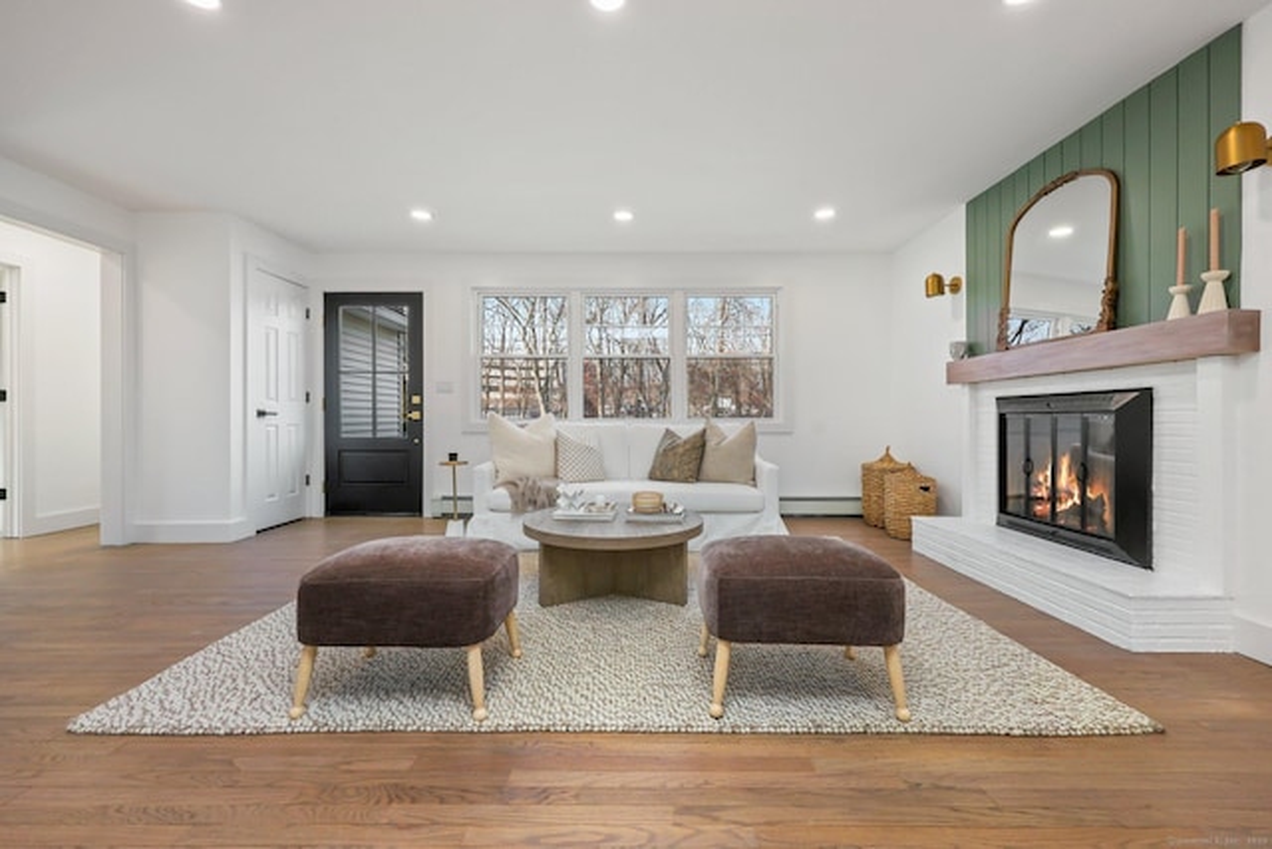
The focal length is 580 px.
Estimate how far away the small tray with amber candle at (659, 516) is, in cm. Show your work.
Edges: (625, 515), (684, 513)
True size ≈ 30.7 cm
Size in pixels = √((684 - 625)² + (515 - 513)²) = 59 px
Depth = focal length · true size / size in pixels = 580 · 30.7 / 59 = 301.8 cm
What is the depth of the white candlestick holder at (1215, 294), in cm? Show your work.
Edges: (1213, 269), (1213, 312)
True size ≈ 17.1 cm
Size in pixels = 312 - 269 = 43 px
Depth = focal length · true size / size in pixels = 580 · 17.1 / 43 = 230.7 cm
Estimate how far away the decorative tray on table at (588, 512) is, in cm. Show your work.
Edges: (551, 512), (617, 512)
True size ≈ 34.1 cm
Size in pixels = 617 - 551 = 66 px
Depth = focal length · true size / size in pixels = 580 · 34.1 / 66 = 299.7 cm
